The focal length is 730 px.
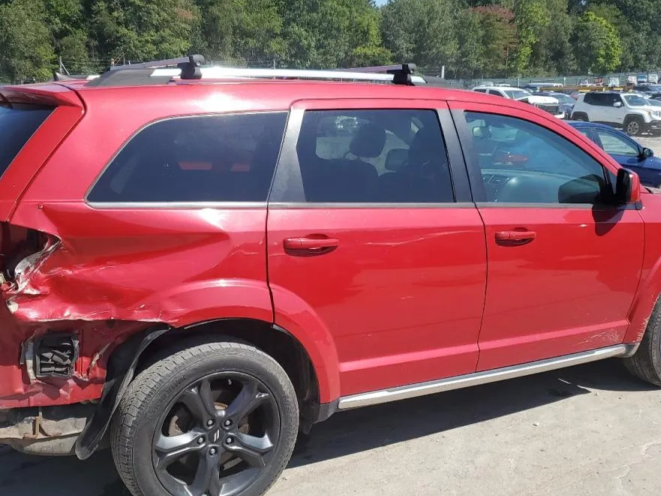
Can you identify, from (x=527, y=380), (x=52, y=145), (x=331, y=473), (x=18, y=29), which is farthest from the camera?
(x=18, y=29)

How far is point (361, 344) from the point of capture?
3.53 meters

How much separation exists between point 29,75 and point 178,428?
59.5 m

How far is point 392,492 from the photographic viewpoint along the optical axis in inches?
140

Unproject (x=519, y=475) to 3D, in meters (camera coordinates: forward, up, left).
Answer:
(3.76, -1.17, -0.97)

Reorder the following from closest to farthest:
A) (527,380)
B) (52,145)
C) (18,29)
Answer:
(52,145) → (527,380) → (18,29)

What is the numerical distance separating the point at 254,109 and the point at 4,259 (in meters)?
1.26

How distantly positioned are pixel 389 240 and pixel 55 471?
6.81 feet

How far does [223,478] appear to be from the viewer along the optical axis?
3309 millimetres

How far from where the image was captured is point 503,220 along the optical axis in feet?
12.7

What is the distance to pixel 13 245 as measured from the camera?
9.32 ft

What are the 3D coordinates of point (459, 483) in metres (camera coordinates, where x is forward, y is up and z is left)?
(3.66, -1.19, -0.65)

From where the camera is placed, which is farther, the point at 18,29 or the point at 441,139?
the point at 18,29

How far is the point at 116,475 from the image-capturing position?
368cm

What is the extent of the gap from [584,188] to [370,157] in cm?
143

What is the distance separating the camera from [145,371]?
3022 millimetres

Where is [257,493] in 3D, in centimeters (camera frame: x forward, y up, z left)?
(334, -114, 34)

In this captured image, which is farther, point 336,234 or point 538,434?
point 538,434

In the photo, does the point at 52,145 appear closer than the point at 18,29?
Yes

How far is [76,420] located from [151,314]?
553mm

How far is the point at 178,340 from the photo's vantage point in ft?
10.4

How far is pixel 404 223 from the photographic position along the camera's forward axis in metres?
3.55

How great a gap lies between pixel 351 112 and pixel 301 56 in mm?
67778
